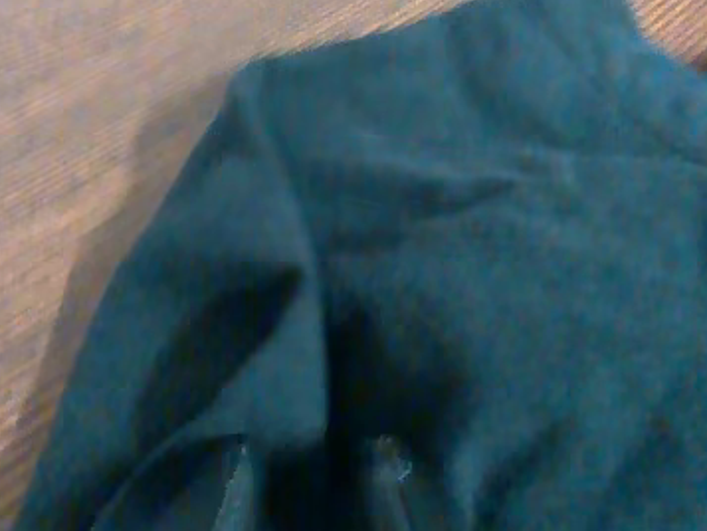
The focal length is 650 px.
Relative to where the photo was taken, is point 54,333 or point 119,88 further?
point 119,88

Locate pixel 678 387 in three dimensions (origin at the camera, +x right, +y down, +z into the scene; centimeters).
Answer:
(5.6, 2.1, 11.4)

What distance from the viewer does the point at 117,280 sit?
11.4 cm

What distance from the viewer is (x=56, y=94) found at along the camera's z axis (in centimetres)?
13.2

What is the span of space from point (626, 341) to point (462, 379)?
32 mm

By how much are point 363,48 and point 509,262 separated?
0.204 feet

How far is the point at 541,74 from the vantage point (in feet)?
0.49

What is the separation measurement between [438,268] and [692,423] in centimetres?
4.9

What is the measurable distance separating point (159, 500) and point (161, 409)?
0.047ft

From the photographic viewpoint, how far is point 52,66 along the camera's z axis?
0.14 meters

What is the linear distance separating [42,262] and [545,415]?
0.09 metres

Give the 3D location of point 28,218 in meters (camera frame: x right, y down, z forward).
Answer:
(-0.062, -0.009, 0.119)

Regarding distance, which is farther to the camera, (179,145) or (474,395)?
(179,145)

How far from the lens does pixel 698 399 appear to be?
114 mm

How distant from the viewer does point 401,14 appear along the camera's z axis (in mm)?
157

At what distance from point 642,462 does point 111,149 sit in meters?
0.11

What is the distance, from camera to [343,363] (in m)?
0.11

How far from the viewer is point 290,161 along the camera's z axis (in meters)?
0.13

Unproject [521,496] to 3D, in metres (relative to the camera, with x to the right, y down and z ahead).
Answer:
(0.026, 0.037, 0.105)

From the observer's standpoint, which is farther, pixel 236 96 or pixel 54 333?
pixel 236 96

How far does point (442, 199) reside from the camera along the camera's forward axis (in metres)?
0.13
